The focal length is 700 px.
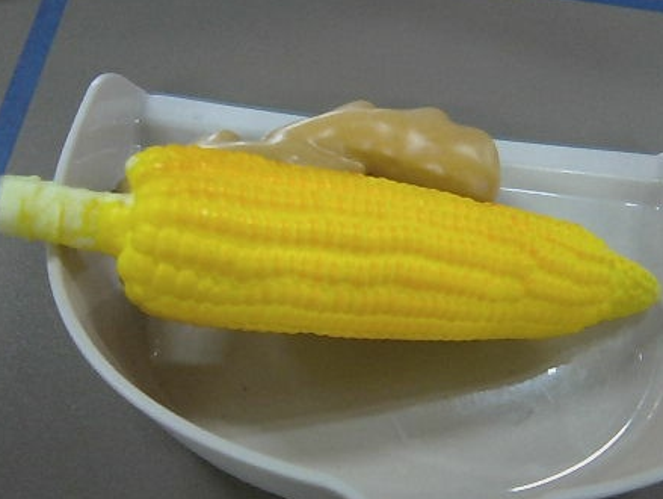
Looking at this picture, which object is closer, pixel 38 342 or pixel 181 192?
pixel 181 192

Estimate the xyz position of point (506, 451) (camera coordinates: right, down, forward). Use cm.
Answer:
(5.8, 6.7, 22.6)

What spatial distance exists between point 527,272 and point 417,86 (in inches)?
4.98

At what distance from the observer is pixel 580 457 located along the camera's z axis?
0.23 m

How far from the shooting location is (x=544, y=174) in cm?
28.0

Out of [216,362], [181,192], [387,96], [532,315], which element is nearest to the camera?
[181,192]

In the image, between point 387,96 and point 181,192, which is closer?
point 181,192

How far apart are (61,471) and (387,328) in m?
0.11

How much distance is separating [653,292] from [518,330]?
0.201ft

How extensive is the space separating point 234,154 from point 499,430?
0.403 ft

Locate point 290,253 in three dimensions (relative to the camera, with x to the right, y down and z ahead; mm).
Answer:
(-11, 1, 188)

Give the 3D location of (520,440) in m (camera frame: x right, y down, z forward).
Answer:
(0.063, 0.064, 0.228)

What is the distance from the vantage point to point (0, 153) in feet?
0.91

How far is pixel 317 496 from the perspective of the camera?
0.16m

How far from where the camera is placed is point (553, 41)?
1.069ft

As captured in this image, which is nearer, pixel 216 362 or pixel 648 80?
pixel 216 362

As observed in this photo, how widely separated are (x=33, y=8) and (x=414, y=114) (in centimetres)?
17.9

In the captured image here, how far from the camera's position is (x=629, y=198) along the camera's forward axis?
279 mm

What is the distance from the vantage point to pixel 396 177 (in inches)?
9.07

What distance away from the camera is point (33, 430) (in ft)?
0.74

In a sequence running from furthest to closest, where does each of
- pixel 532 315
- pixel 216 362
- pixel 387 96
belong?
1. pixel 387 96
2. pixel 216 362
3. pixel 532 315

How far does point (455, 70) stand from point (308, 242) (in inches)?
6.22

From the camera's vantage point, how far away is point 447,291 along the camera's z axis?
201mm
